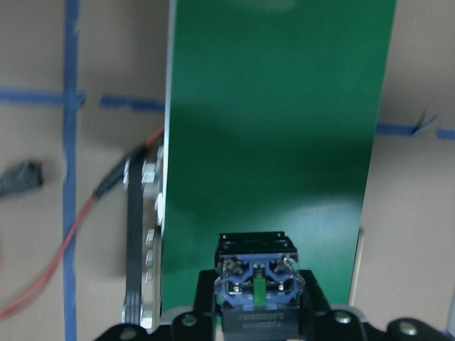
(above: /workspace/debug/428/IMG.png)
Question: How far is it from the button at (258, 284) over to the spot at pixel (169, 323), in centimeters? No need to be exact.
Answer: approx. 4 cm

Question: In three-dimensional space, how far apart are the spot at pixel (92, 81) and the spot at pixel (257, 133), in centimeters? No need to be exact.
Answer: approx. 14 cm

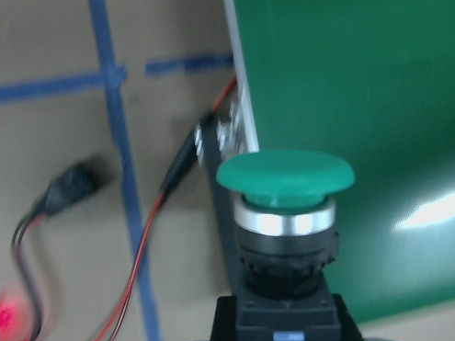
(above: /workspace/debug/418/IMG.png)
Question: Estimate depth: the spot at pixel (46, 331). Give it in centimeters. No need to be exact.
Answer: approx. 28 cm

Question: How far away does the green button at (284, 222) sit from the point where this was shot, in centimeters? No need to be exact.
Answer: approx. 12 cm

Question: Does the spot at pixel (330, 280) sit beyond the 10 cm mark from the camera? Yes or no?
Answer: yes

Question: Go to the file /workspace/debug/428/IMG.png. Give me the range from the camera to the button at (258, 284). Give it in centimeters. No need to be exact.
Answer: approx. 13 cm

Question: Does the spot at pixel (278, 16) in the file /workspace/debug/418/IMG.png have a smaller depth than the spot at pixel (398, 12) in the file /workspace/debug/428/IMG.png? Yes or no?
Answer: yes

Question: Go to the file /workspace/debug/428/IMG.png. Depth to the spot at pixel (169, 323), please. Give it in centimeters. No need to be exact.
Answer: approx. 12 cm

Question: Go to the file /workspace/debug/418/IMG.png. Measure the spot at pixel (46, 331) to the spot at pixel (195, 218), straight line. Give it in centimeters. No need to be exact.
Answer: approx. 12 cm

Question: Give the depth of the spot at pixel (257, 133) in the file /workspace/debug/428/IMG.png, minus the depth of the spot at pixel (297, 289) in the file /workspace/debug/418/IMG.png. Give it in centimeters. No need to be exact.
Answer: 10 cm

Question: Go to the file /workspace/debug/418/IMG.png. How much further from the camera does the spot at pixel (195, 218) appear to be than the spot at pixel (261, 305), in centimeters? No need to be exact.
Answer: approx. 16 cm

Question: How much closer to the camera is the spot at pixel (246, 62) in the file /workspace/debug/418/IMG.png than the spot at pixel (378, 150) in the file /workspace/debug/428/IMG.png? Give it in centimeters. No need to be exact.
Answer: 12 cm

